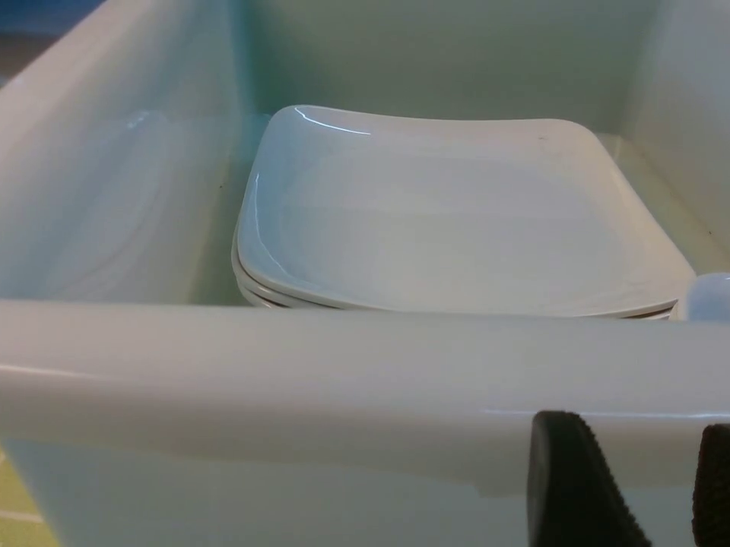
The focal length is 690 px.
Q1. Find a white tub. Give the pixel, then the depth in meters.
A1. [208, 365], 0.12 meters

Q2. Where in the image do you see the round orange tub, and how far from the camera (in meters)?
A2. This photo doesn't show any round orange tub.

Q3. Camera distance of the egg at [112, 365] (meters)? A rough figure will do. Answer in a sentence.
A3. I'd need a view that shows the egg, and this one doesn't.

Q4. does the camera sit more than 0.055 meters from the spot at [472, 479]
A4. yes

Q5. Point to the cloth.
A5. The camera can't see the cloth from here.

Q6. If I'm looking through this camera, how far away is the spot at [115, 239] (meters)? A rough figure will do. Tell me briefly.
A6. 0.26 meters, roughly.

